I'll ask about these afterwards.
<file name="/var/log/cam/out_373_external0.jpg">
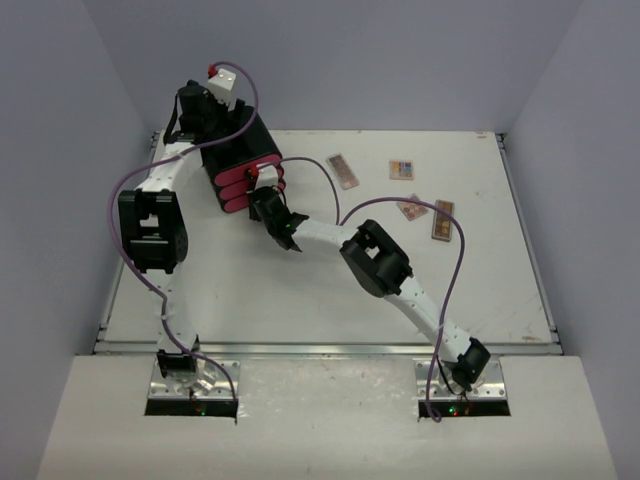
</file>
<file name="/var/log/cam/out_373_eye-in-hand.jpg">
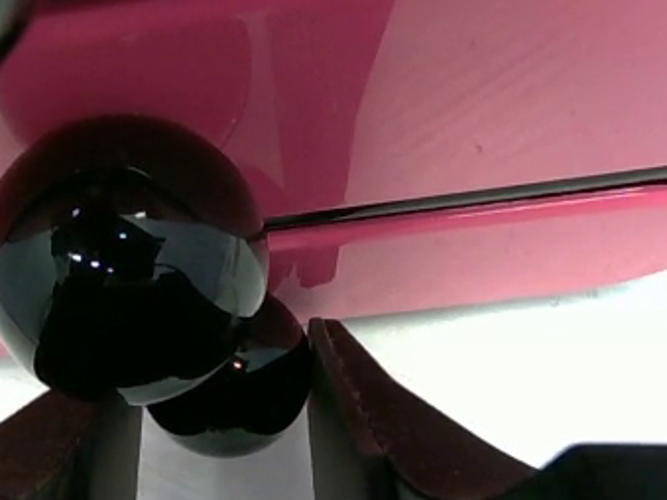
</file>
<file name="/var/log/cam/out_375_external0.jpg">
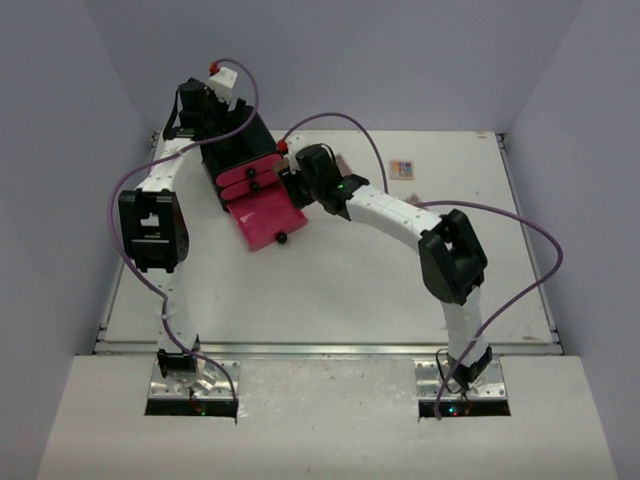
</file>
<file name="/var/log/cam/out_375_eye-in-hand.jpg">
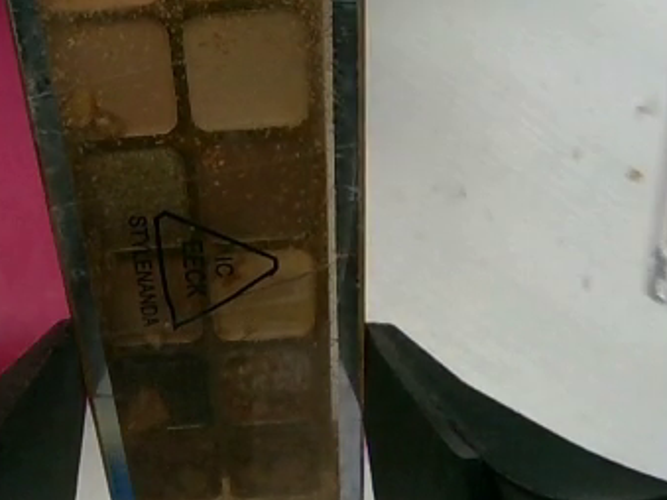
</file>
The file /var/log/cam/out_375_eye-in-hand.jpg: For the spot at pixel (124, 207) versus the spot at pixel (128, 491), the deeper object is the spot at pixel (128, 491).
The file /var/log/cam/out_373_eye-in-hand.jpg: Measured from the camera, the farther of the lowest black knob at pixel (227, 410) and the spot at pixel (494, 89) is the lowest black knob at pixel (227, 410).
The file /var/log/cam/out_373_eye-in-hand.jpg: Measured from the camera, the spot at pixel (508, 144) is 0.097 metres away.
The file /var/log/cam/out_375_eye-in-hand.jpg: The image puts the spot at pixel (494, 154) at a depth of 0.308 metres.
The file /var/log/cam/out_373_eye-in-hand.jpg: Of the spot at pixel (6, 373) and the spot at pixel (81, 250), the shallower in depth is the spot at pixel (81, 250).
